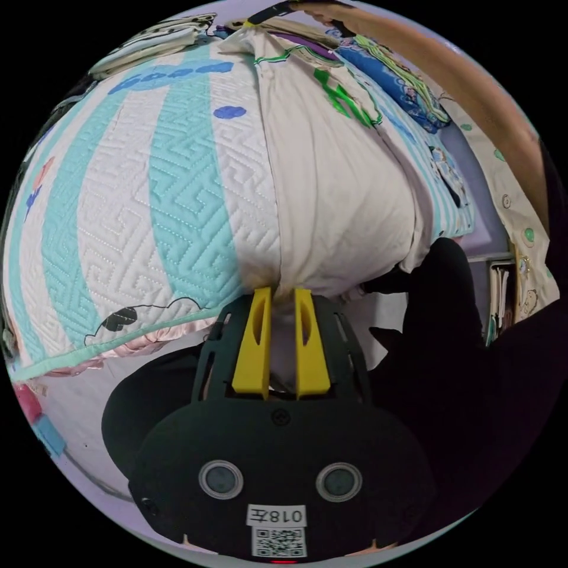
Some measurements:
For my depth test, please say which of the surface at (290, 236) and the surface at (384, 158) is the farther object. the surface at (384, 158)
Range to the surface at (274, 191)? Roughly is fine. The depth is 136 millimetres.
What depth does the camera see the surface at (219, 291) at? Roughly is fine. The depth is 141 millimetres.
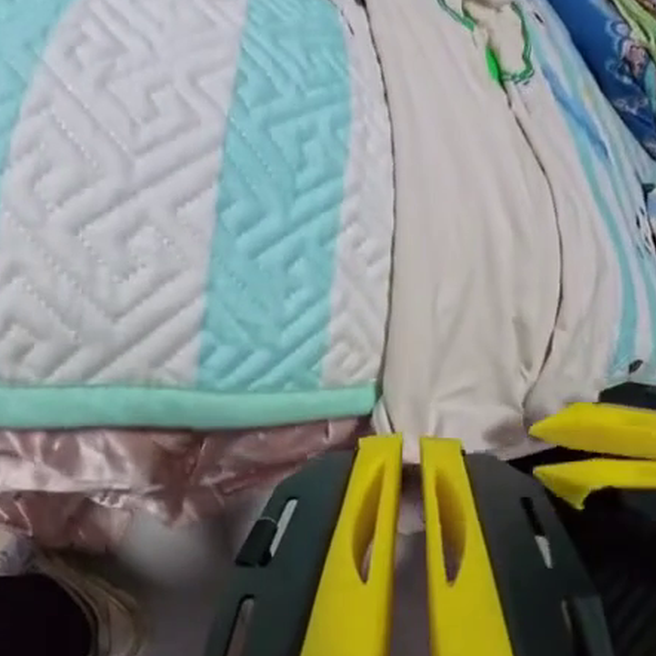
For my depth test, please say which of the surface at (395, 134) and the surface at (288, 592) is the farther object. the surface at (395, 134)
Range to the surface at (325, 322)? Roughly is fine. The depth is 192 millimetres.
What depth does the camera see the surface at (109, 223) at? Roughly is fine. The depth is 135 millimetres.
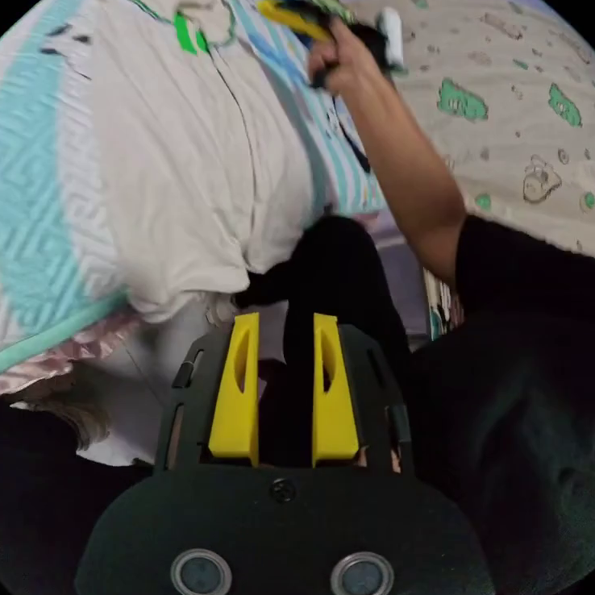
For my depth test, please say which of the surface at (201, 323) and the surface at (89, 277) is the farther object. the surface at (201, 323)
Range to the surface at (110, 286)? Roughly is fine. The depth is 144 millimetres.
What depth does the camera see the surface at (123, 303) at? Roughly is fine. The depth is 160 millimetres.
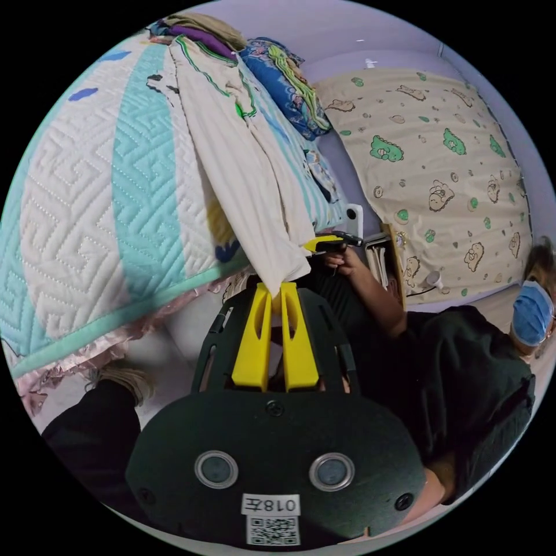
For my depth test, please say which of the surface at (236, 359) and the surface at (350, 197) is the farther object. the surface at (350, 197)
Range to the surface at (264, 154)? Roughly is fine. The depth is 248 millimetres.
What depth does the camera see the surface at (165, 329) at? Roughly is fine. The depth is 513 millimetres.
